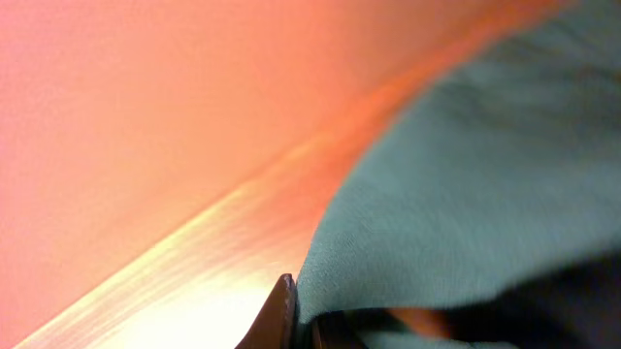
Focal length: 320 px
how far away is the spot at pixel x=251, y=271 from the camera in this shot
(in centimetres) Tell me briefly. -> The spot at pixel x=251, y=271 sits 39.1 centimetres from the camera.
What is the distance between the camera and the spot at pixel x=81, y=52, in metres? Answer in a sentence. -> The spot at pixel x=81, y=52 appears at a camera distance of 0.276 metres.
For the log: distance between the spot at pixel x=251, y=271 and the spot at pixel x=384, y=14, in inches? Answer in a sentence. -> The 3D distance between the spot at pixel x=251, y=271 and the spot at pixel x=384, y=14 comes to 13.3 inches.
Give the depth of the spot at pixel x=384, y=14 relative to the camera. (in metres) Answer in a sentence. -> The camera sees the spot at pixel x=384, y=14 at a depth of 0.341 metres.
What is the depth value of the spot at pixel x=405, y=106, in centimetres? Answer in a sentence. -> The spot at pixel x=405, y=106 appears at a camera distance of 38.1 centimetres.
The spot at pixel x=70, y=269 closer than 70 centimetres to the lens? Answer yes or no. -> yes
